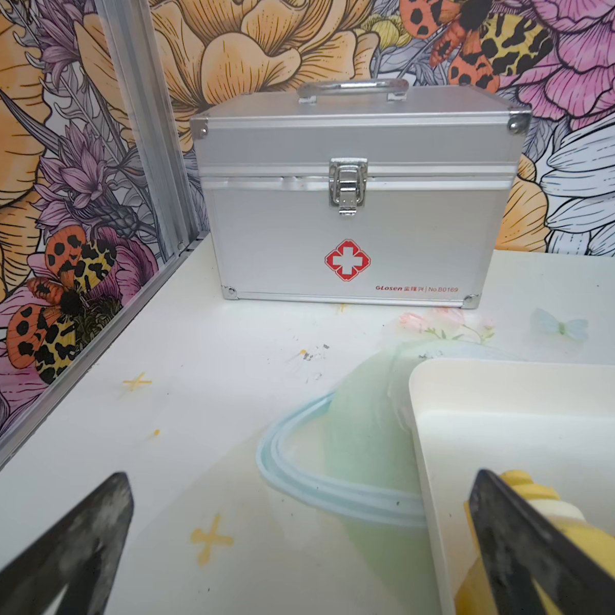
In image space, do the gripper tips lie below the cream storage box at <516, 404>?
yes

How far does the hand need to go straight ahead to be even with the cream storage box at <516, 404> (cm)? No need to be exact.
12

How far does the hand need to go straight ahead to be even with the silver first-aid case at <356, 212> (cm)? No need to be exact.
22

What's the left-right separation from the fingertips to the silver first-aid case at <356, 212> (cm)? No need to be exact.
4 right

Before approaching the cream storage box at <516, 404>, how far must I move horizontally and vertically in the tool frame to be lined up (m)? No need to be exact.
0.14 right, 0.08 down

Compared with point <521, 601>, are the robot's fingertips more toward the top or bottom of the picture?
top

